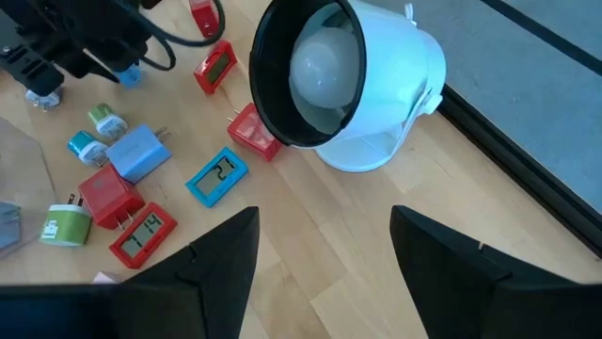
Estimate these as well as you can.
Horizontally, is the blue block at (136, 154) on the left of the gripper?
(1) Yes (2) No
1
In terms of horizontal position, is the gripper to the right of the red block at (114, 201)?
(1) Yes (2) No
1
